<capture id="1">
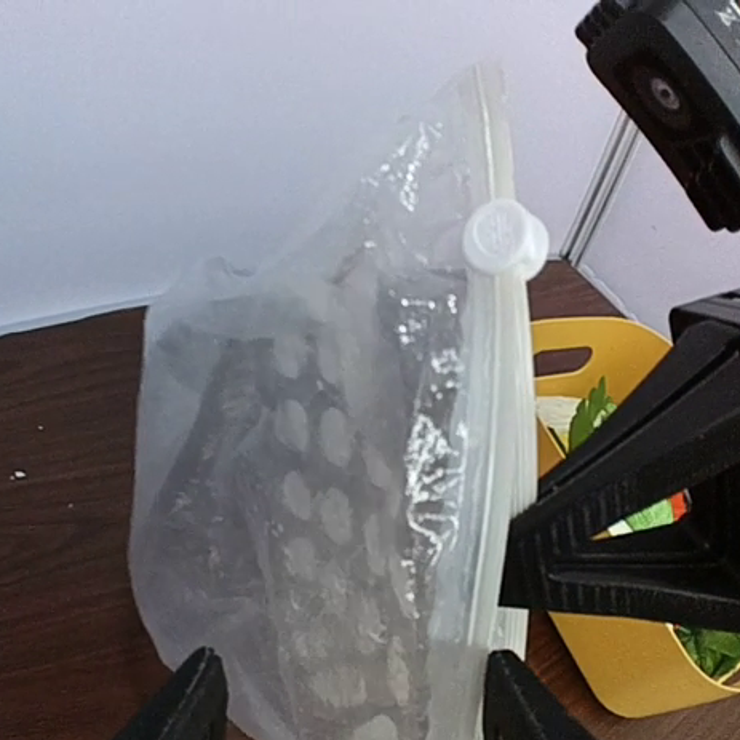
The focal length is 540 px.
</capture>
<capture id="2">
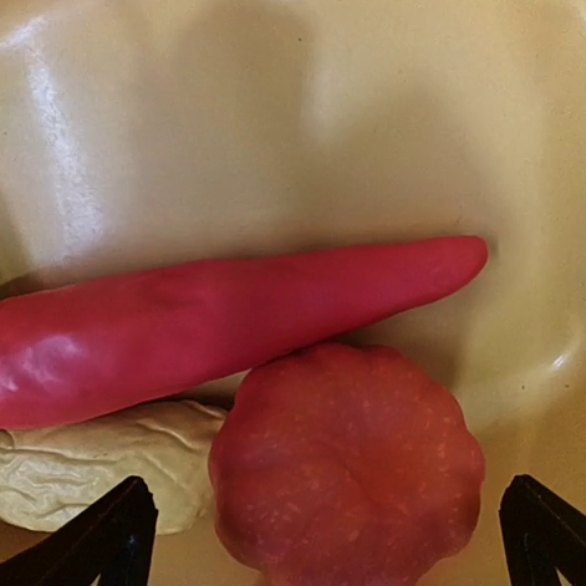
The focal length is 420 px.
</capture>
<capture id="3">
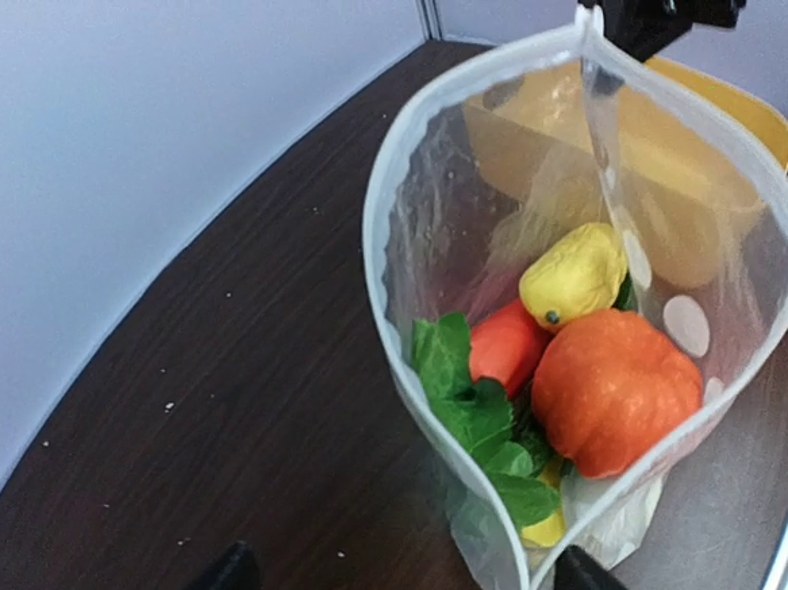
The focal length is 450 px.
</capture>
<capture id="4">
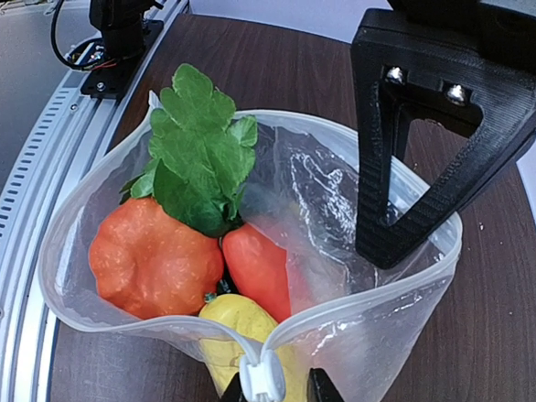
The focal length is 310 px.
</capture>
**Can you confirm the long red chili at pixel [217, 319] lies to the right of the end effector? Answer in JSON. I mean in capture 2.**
{"estimate": false}

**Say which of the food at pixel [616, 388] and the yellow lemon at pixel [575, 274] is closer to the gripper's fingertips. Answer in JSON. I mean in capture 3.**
{"estimate": "food"}

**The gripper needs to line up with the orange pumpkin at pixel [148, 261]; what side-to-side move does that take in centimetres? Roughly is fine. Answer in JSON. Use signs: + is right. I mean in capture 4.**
{"right_cm": -7}

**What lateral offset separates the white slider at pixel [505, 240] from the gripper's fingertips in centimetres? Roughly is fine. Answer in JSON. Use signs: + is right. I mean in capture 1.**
{"right_cm": 3}

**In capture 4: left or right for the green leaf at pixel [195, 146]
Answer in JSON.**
{"estimate": "left"}

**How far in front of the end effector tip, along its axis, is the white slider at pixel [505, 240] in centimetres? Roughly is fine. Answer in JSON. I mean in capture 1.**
{"estimate_cm": 4}

